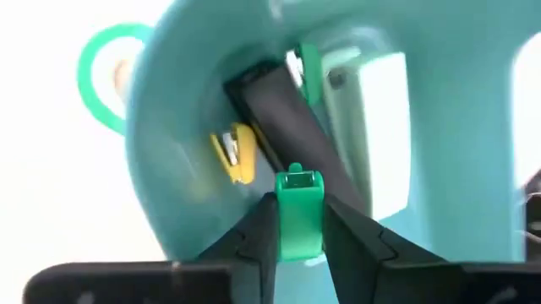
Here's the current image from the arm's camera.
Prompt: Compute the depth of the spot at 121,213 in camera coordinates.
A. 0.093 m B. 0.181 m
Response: B. 0.181 m

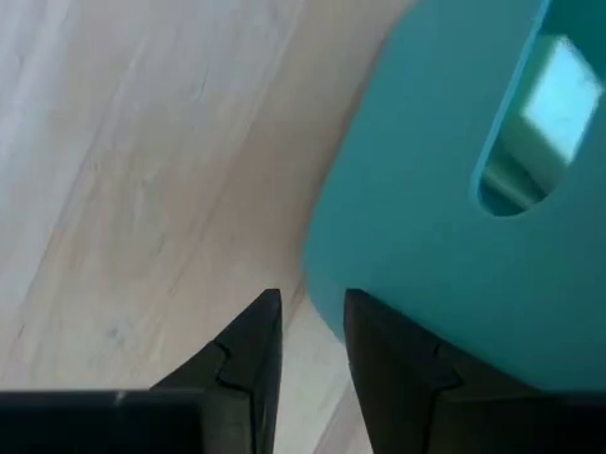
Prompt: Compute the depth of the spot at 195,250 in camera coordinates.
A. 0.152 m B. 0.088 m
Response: A. 0.152 m

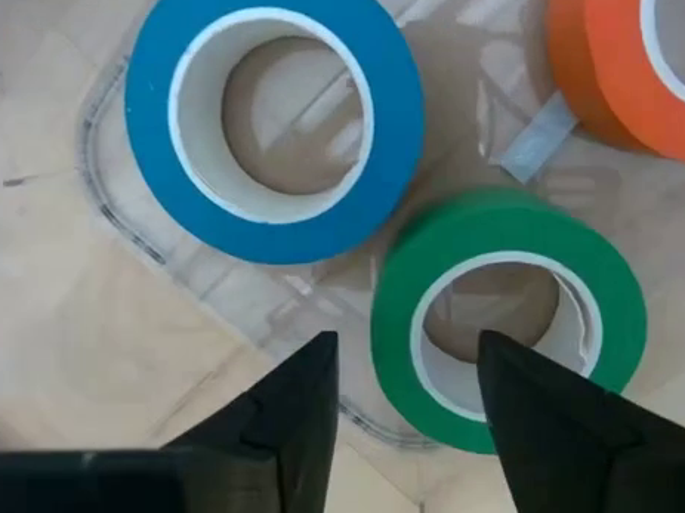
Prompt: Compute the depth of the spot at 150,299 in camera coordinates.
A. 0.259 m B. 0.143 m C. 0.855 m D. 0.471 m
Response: B. 0.143 m

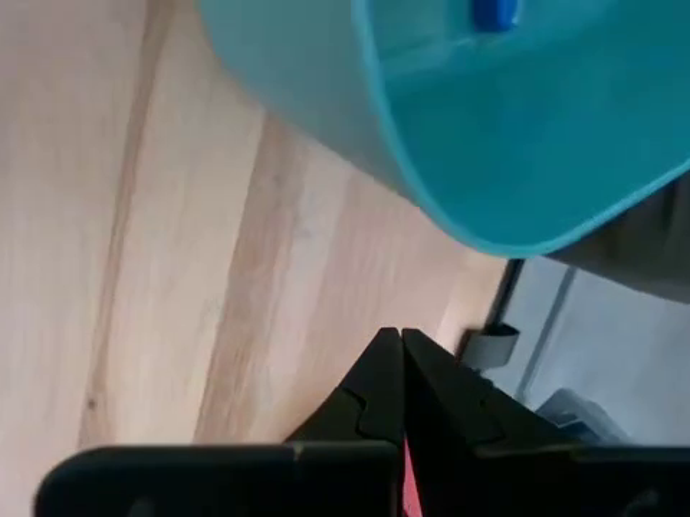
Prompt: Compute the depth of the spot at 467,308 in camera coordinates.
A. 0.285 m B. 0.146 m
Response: A. 0.285 m

